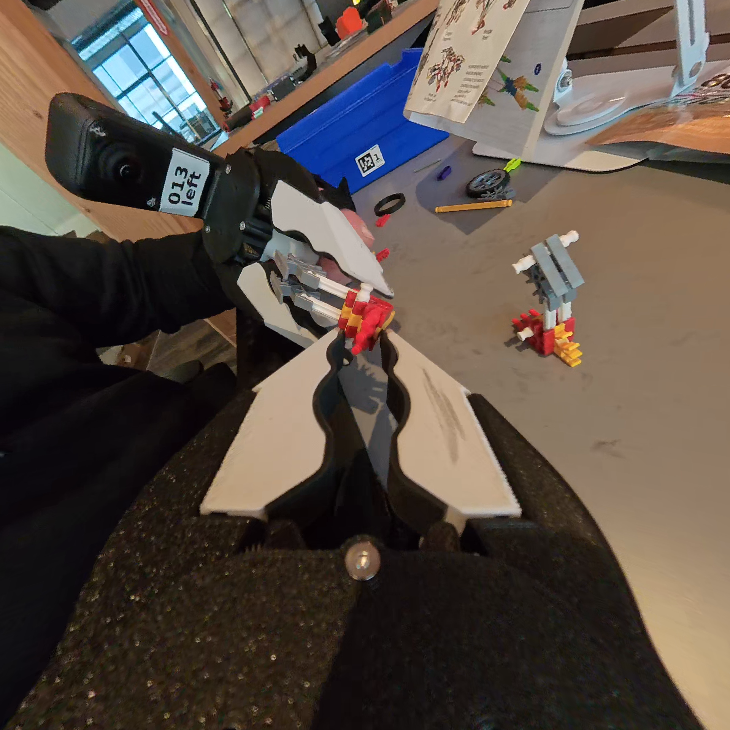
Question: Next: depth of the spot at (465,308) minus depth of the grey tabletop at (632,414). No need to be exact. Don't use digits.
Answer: ten centimetres

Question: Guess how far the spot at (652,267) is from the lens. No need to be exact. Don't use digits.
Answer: twenty centimetres

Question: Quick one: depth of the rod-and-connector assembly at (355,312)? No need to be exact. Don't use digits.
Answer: fourteen centimetres

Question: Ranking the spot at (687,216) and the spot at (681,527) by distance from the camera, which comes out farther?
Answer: the spot at (687,216)

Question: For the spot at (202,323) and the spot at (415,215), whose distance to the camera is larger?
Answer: the spot at (202,323)

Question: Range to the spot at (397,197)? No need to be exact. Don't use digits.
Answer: forty-three centimetres

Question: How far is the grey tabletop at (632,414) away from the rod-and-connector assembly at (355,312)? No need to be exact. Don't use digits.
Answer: fifteen centimetres

